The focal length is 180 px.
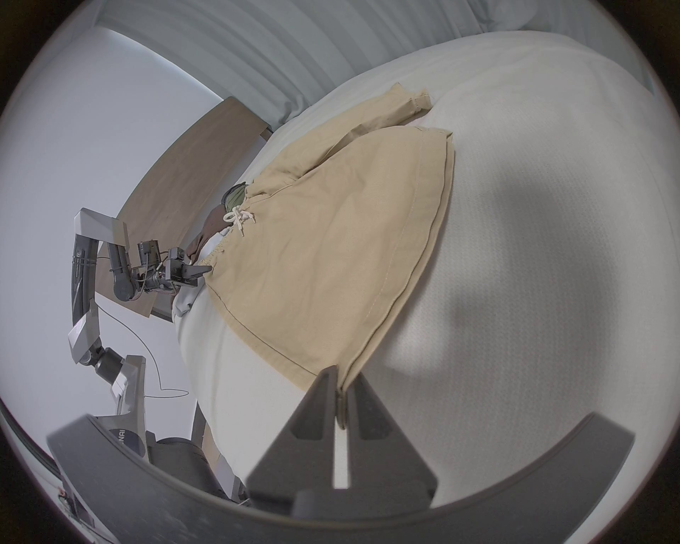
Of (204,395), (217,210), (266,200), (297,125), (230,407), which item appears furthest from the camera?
(297,125)

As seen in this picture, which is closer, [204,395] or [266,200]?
[204,395]

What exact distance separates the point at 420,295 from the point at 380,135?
14.9 cm

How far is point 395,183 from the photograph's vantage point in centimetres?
12.9

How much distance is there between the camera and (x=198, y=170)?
83.3 cm

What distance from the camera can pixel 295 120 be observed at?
2.865 feet

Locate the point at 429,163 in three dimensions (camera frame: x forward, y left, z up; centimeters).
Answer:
(11.4, -6.6, 8.0)

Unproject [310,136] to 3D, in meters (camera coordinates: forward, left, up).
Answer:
(0.332, 0.062, 0.287)

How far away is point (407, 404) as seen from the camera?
0.08 meters

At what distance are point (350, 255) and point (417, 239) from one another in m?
0.05

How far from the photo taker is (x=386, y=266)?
11.4 centimetres

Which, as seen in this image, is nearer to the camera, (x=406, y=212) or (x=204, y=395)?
(x=406, y=212)

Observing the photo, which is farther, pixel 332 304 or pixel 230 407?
pixel 230 407

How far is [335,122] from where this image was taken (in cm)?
30.4

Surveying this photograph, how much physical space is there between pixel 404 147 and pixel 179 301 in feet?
2.09

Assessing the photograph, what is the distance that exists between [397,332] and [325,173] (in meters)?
0.20

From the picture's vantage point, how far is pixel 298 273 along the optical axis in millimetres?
174

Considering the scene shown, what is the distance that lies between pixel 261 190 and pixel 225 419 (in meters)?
0.39

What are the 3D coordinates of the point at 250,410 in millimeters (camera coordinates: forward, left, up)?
(144, 87, -135)

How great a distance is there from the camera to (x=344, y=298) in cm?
12.7

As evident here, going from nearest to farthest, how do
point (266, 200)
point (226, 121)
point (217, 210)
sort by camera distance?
point (266, 200), point (217, 210), point (226, 121)

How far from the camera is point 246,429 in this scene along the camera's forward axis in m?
0.14

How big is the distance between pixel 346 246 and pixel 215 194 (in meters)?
1.18
